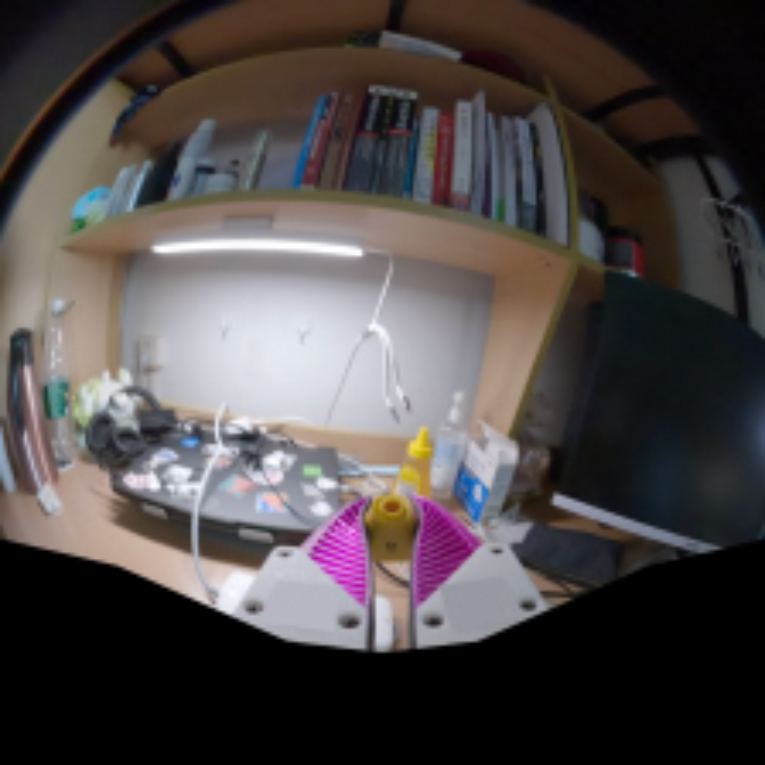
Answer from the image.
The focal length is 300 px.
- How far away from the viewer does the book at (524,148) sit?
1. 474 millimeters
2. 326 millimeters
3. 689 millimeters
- 2
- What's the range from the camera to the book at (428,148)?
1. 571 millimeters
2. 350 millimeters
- 2
